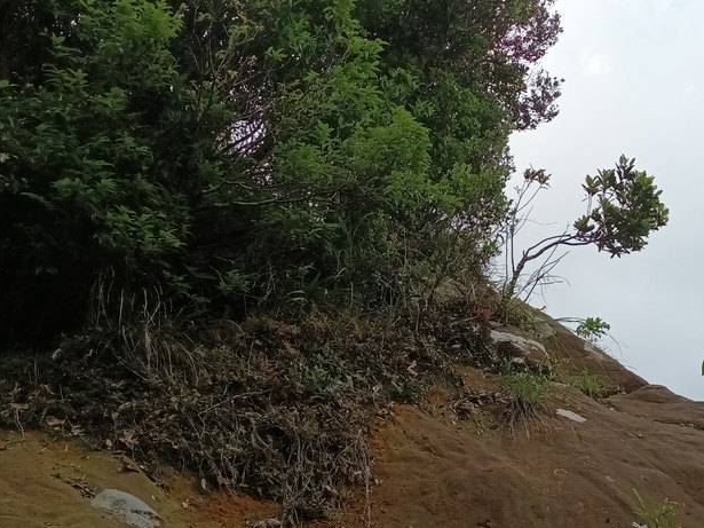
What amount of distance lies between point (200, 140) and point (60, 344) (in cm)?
153

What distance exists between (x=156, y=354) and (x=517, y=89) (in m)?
5.81

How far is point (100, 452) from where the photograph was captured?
3.92 metres

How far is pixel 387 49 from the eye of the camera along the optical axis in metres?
7.05

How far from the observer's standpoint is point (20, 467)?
3.63 m

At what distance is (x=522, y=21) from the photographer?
7918 millimetres

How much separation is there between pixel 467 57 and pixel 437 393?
3.86m

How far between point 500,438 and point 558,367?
1.69 m

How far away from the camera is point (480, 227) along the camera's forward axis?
745cm

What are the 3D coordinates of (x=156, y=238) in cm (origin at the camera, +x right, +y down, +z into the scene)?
(-113, -15, 441)

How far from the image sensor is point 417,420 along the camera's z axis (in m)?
4.95

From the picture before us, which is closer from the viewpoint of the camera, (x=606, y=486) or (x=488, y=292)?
(x=606, y=486)

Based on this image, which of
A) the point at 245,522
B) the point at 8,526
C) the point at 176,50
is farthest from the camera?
the point at 176,50

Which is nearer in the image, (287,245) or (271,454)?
(271,454)

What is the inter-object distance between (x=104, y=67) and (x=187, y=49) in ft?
2.72

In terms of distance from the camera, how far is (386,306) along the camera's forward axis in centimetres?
588

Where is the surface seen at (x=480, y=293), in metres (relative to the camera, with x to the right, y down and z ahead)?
(1.20, 0.28, 6.70)

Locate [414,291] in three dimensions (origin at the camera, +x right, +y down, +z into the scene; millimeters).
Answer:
(538, 232, 6151)

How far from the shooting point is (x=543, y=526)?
4114 millimetres

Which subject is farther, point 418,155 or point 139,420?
point 418,155

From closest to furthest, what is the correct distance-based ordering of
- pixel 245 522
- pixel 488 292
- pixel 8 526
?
pixel 8 526, pixel 245 522, pixel 488 292

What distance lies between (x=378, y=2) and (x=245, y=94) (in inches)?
70.2

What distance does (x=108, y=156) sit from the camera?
4.44 m
